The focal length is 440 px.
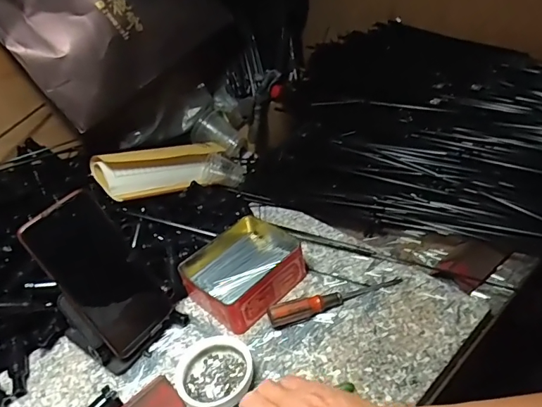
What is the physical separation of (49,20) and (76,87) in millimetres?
88

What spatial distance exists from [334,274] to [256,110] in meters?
0.333

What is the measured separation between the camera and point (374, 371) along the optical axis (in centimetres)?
41.6

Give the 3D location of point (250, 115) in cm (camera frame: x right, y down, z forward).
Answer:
(-3.4, -14.4, 72.3)

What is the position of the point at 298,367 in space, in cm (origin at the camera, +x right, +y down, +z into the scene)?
(2.7, 16.2, 43.3)

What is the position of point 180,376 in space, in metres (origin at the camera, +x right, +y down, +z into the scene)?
(-0.087, 0.167, 0.421)

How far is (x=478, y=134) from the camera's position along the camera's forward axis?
55.1 cm

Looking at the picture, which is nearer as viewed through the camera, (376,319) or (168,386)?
(168,386)

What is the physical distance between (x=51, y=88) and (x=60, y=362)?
34.0 centimetres

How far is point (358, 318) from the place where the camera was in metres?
0.466

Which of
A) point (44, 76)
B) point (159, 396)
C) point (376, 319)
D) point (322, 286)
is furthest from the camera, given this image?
point (44, 76)

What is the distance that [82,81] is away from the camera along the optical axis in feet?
1.898

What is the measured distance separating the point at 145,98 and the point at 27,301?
1.172 feet

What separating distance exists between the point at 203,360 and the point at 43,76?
1.338 ft

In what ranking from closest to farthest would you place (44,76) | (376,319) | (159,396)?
(159,396)
(376,319)
(44,76)

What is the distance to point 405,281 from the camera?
1.628ft

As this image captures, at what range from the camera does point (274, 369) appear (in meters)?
0.436

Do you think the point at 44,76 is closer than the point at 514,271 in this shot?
No

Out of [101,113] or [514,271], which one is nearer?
[514,271]

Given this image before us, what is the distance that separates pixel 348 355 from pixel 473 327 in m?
0.127

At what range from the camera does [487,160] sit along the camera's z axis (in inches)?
21.04

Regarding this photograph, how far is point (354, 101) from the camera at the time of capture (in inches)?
25.27

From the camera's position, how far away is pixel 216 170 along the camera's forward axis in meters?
0.703
